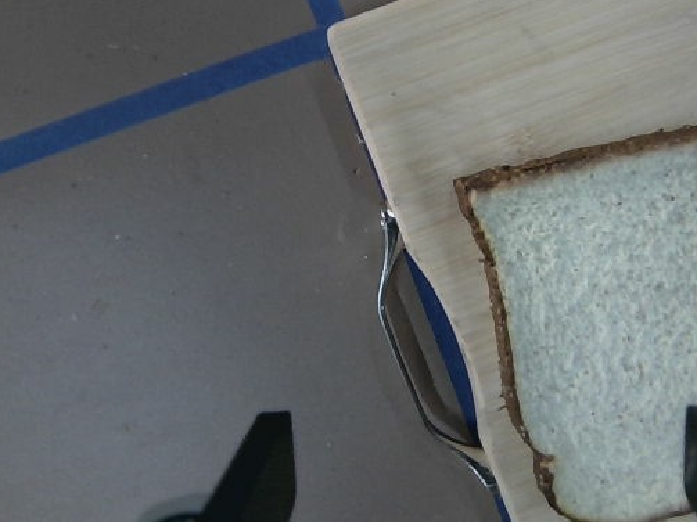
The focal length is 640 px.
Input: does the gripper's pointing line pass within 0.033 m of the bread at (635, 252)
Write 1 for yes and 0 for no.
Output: 0
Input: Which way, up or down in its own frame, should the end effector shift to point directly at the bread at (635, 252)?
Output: up
